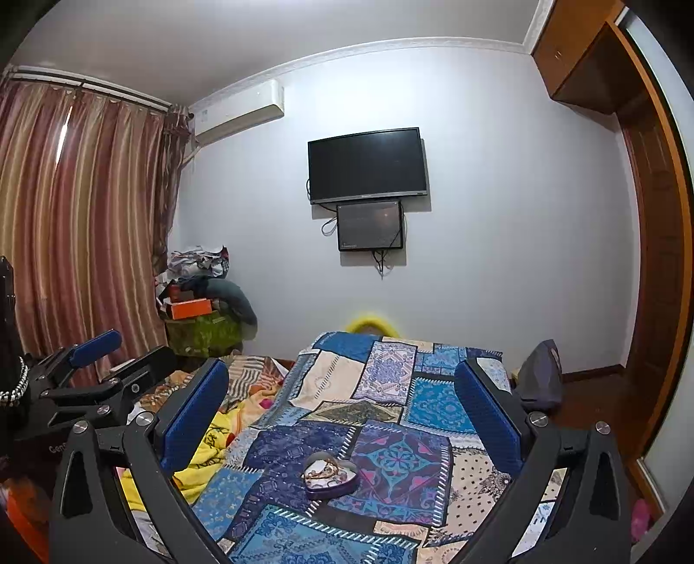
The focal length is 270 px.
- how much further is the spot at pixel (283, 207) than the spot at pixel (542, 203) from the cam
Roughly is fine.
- Approximately 53 centimetres.
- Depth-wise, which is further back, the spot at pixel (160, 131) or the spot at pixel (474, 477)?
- The spot at pixel (160, 131).
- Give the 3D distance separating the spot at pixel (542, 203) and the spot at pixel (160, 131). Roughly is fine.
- Approximately 306 centimetres.
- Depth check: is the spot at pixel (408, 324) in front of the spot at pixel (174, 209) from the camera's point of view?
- Yes.
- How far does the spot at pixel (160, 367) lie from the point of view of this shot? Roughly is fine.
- Approximately 12 centimetres.
